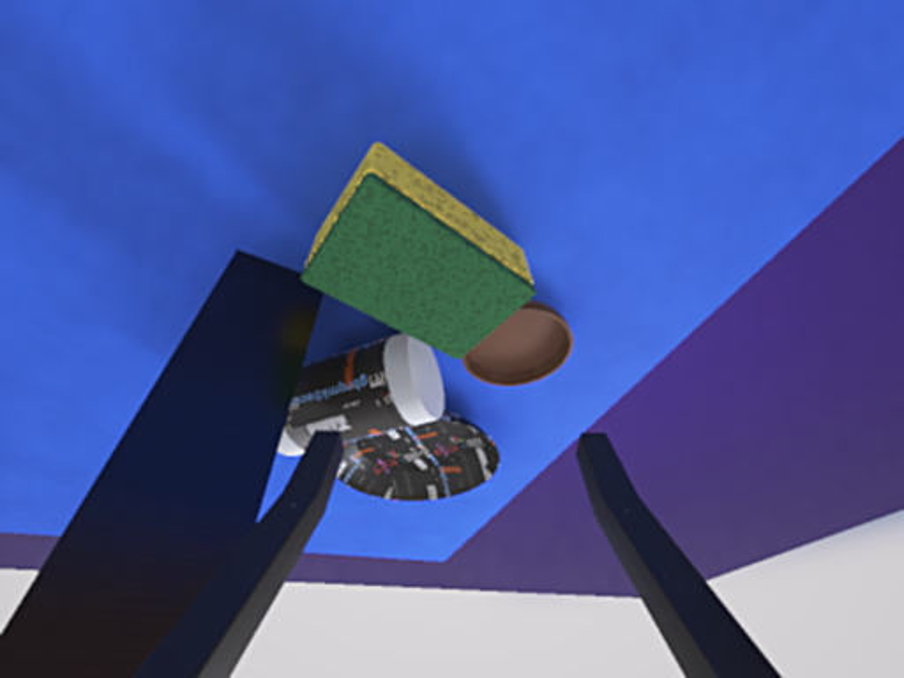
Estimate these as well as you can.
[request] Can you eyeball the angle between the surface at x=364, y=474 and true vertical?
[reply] 41°
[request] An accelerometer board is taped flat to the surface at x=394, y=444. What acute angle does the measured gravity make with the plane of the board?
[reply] 90°
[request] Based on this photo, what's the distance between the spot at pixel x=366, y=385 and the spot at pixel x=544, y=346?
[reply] 13 cm
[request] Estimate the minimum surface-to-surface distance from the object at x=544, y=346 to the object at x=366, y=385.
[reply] 2 cm
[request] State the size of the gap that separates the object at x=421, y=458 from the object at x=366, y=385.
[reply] 1 cm
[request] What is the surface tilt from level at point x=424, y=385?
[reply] 89°
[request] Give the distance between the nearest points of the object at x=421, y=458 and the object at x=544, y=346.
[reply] 4 cm
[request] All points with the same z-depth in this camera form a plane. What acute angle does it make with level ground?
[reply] 45°
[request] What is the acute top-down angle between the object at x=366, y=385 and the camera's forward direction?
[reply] 72°
